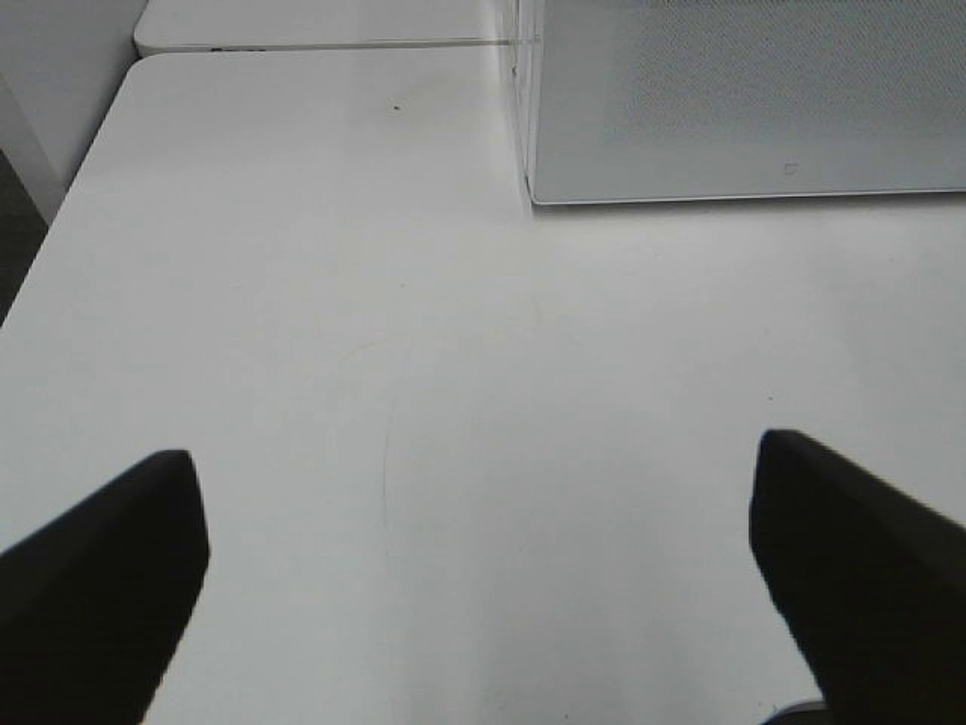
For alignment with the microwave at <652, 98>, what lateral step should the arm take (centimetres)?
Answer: 11 centimetres right
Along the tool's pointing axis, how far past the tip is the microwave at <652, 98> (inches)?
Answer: 15 inches
